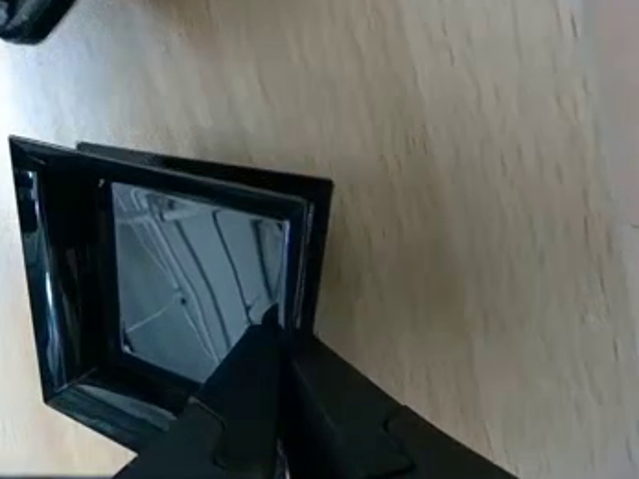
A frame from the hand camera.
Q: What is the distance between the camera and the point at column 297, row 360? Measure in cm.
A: approximately 9.1 cm
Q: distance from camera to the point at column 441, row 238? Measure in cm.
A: approximately 11.8 cm
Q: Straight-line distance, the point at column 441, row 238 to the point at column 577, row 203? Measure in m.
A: approximately 0.024 m
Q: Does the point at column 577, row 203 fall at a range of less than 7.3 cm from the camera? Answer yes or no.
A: no
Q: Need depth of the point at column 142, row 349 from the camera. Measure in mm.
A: approximately 129 mm
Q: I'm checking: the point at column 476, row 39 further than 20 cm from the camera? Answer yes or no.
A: no
